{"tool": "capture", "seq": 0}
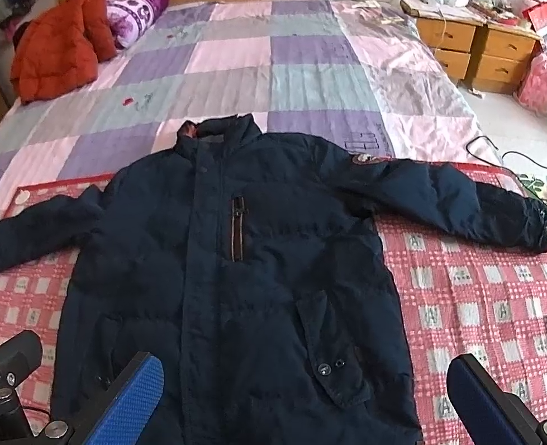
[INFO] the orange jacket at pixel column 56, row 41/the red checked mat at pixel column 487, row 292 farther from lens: the orange jacket
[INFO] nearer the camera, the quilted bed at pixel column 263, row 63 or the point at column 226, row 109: the point at column 226, row 109
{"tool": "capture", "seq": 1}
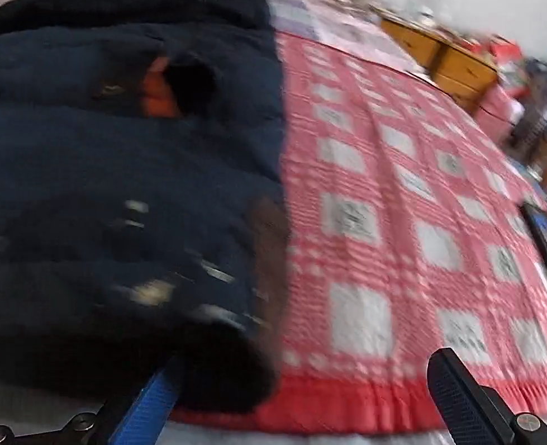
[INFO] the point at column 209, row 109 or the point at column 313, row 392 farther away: the point at column 209, row 109
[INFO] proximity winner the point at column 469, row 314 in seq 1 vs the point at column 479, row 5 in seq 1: the point at column 469, row 314 in seq 1
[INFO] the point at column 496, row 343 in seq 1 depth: 7 inches
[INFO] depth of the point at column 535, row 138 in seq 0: 63 inches
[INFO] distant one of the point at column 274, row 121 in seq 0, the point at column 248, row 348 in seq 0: the point at column 274, row 121 in seq 0
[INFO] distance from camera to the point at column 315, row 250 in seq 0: 24 inches
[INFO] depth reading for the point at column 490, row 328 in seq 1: 8 inches
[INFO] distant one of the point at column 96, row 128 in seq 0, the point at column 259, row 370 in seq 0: the point at column 96, row 128 in seq 0
